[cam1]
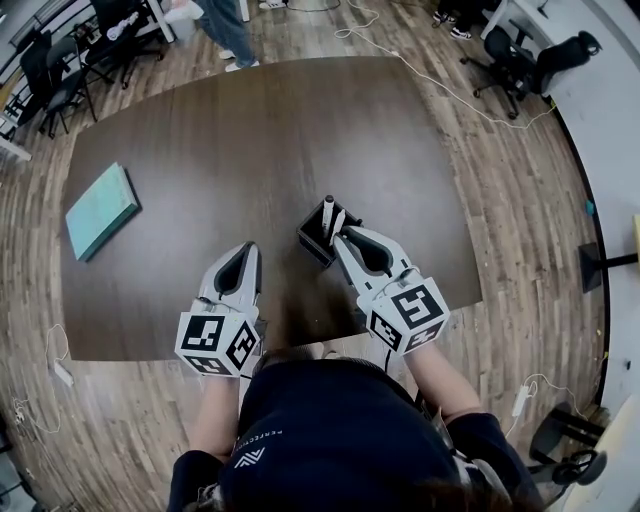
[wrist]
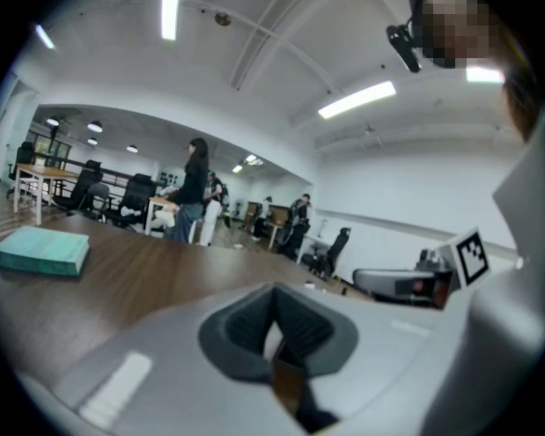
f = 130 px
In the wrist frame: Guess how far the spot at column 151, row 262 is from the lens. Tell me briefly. 0.32 m.
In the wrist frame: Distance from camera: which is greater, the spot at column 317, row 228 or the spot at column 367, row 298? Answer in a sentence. The spot at column 317, row 228 lies farther out.
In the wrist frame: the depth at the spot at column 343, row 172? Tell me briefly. Around 2.95 m.
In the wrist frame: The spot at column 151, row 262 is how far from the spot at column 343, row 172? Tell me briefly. About 3.62 m, straight-line.
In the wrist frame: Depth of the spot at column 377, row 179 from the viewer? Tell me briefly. Close to 2.28 m.
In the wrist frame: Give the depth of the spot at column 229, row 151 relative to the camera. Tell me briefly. Around 5.11 m.
